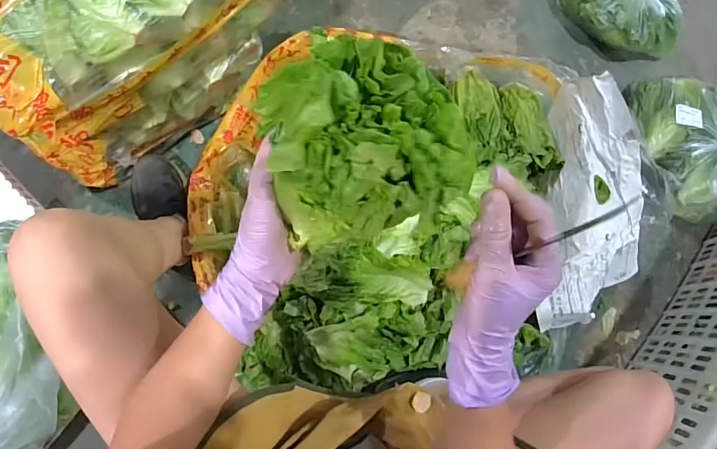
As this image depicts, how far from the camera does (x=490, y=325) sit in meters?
0.305

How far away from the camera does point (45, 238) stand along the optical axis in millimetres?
336

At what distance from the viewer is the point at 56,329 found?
0.329 meters

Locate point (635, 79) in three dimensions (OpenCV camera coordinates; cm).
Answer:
(62.3, -30.5, 88.3)

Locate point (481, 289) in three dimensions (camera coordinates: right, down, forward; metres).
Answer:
(0.080, 0.041, 0.297)

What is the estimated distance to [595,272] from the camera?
0.716 m

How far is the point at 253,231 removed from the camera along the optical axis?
14.21 inches

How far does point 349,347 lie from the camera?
2.233ft

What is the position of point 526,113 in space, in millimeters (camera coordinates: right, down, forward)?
(294, -185, 767)

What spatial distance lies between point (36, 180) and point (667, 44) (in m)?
1.320

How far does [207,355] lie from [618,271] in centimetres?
72.1

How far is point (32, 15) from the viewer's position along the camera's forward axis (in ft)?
1.196

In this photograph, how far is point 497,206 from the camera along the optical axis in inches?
11.82

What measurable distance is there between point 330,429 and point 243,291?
0.212 metres

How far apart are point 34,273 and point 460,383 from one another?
353mm

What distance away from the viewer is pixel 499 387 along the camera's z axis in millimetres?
331
